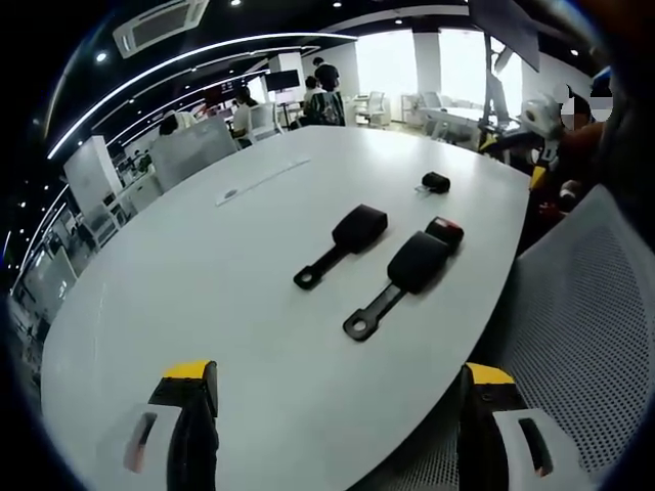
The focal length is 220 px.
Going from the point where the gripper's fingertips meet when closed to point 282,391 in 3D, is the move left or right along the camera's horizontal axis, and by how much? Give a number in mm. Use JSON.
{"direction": "left", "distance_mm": 56}

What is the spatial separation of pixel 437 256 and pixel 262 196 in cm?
37.8

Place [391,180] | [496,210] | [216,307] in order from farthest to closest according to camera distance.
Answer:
[391,180], [496,210], [216,307]

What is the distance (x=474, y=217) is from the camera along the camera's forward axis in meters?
0.318

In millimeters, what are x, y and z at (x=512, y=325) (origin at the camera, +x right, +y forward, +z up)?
(203, 182, -76)

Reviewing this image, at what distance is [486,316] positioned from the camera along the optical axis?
19.9 centimetres

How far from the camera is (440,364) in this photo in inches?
6.93

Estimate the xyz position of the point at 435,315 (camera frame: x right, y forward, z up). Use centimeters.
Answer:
(10.7, 21.4, -6.0)

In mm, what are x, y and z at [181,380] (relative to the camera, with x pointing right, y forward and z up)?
(-69, 67, -54)

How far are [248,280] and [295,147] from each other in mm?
590

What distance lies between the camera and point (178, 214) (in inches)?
18.94

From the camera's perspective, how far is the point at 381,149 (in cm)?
57.3

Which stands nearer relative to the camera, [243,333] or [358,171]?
[243,333]

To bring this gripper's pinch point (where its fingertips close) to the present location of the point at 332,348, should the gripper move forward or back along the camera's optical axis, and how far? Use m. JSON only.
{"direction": "forward", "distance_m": 0.090}

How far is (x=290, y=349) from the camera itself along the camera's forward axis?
8.24 inches

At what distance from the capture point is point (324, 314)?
23.4cm

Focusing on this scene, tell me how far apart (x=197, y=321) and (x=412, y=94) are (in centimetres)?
453.8

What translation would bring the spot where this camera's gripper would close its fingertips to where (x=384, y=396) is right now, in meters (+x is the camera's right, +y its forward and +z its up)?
(0.040, 0.050, -0.065)

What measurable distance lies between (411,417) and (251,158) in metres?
0.842

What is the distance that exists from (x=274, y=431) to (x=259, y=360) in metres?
0.079

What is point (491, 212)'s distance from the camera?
0.325 m

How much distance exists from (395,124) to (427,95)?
5.552 ft

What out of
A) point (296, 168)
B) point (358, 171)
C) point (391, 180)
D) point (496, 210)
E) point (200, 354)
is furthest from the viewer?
point (296, 168)

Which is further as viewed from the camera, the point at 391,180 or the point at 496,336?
the point at 391,180

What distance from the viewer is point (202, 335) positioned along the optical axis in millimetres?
227

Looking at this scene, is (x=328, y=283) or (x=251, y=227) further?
(x=251, y=227)

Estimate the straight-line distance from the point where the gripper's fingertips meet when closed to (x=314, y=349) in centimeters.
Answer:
10.0
